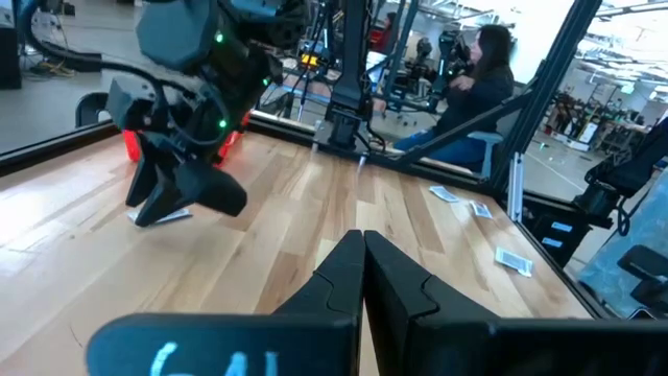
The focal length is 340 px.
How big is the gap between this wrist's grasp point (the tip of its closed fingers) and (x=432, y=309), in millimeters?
50

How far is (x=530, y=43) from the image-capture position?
3191mm

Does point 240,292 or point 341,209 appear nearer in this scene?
point 240,292

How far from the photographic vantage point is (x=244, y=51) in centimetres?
30.9

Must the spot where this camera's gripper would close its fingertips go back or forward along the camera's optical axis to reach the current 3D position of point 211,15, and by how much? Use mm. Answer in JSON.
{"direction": "forward", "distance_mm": 145}

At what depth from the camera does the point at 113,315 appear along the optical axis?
0.862ft

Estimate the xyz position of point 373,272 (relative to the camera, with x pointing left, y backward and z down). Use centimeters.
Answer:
(-0.9, -8.5, 2.0)

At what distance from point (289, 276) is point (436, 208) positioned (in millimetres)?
374

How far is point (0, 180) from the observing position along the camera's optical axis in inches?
14.64

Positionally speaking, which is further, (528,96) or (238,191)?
(528,96)

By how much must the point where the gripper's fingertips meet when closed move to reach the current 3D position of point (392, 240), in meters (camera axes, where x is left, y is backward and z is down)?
(-0.071, -0.379, 0.052)

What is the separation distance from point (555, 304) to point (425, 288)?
485 mm

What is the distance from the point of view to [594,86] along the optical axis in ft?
11.307

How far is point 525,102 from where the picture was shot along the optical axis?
708 mm

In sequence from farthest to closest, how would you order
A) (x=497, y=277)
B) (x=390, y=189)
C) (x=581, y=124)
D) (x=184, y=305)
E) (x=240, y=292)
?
1. (x=581, y=124)
2. (x=390, y=189)
3. (x=497, y=277)
4. (x=240, y=292)
5. (x=184, y=305)

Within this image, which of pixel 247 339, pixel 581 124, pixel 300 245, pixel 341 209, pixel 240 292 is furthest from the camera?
pixel 581 124

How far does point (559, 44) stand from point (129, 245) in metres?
0.806

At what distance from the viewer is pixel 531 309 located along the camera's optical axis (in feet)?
1.376

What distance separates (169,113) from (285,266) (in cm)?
19.2

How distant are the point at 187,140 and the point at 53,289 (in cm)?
16.3

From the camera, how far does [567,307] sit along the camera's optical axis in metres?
0.445

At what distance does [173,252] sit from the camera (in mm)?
345

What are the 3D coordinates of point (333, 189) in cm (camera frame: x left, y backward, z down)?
(0.5, -59.5, -0.3)

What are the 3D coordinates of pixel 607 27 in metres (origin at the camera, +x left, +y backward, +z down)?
(-2.698, -3.323, -1.628)

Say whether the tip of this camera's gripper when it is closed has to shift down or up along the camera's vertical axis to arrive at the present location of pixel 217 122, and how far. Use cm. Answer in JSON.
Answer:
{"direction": "up", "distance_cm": 8.6}

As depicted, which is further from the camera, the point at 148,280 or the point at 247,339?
the point at 148,280

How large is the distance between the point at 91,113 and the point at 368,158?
53.8 cm
